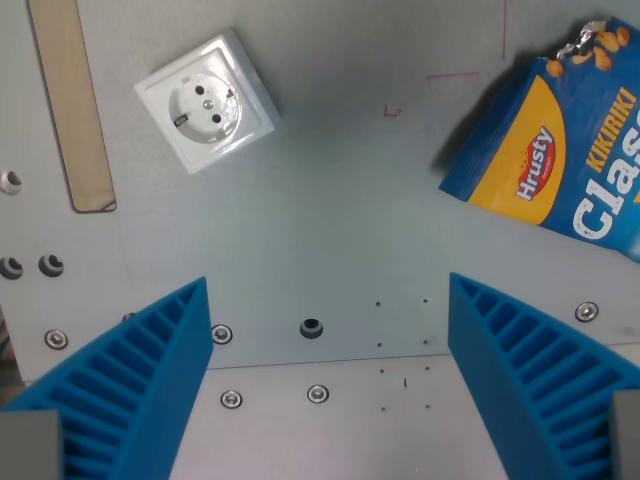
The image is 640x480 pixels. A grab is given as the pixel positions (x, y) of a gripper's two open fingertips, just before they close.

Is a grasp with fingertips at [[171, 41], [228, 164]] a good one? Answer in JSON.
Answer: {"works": true}

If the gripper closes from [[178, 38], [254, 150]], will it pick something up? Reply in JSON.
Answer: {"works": true}

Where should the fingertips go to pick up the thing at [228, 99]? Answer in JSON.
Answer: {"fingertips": [[156, 129], [271, 67]]}

